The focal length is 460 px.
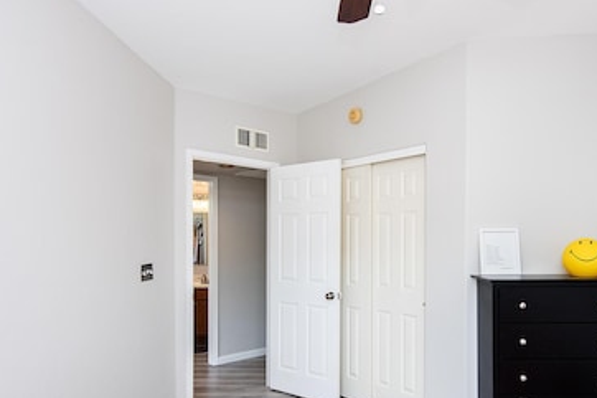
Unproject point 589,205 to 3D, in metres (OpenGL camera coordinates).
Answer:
(1.84, -0.04, -2.74)

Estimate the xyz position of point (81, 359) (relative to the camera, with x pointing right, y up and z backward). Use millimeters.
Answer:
(-1078, -813, -2383)

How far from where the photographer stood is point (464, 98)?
9.50 feet

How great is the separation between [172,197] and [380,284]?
68.1 inches

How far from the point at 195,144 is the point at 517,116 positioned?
2.37 meters

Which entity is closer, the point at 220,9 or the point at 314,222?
the point at 220,9

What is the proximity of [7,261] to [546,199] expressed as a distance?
112 inches

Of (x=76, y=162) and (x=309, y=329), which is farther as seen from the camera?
(x=309, y=329)

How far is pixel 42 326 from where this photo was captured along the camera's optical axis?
2107mm

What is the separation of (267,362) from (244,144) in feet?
6.31

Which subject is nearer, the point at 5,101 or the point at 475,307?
the point at 5,101

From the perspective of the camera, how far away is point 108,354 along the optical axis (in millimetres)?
2642

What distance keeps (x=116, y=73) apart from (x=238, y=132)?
1285 millimetres

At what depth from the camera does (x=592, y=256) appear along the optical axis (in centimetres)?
244

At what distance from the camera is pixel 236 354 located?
5.06 m

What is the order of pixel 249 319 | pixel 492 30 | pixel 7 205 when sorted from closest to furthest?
1. pixel 7 205
2. pixel 492 30
3. pixel 249 319

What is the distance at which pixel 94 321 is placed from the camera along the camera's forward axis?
2.53 metres

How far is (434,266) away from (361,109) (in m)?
1.41

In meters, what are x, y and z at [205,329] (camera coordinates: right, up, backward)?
(-1.09, -1.58, -5.56)

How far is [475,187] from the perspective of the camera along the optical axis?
284cm

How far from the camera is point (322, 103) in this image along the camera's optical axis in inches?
162

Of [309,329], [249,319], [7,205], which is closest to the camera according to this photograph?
[7,205]

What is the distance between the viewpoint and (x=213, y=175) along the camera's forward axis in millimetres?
5044
